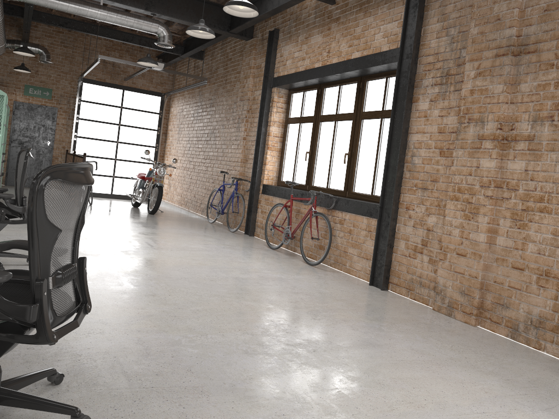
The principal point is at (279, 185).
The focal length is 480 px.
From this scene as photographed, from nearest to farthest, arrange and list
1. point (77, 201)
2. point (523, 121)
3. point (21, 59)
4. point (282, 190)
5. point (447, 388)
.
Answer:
point (77, 201) < point (447, 388) < point (523, 121) < point (282, 190) < point (21, 59)

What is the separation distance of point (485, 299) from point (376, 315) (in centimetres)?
96

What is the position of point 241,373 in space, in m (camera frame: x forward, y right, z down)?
(2.70, -0.21, 1.05)

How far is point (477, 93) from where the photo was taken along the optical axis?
4.46 meters

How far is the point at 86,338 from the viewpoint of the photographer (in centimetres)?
293

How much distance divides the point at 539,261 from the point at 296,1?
4750 mm

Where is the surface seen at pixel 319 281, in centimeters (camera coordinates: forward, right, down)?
(534, 44, 107)

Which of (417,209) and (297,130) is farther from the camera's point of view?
(297,130)

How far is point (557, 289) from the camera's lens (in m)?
3.70

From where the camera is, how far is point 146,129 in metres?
13.5

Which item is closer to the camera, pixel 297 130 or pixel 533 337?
pixel 533 337

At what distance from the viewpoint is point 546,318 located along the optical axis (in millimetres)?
3758

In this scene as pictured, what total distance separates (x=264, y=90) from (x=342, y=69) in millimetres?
2199

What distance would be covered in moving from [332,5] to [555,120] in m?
3.89

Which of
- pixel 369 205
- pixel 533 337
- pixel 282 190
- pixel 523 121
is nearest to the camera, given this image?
pixel 533 337

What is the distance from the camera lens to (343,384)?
8.95 feet

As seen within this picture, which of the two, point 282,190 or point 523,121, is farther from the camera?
point 282,190

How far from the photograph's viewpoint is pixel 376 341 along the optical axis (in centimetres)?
354

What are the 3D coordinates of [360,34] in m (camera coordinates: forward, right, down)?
(6.21, 1.03, -1.94)

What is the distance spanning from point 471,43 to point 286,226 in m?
3.82

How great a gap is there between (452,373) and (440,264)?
1.68m

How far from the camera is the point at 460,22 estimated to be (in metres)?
4.79

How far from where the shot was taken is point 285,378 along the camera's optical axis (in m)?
2.70
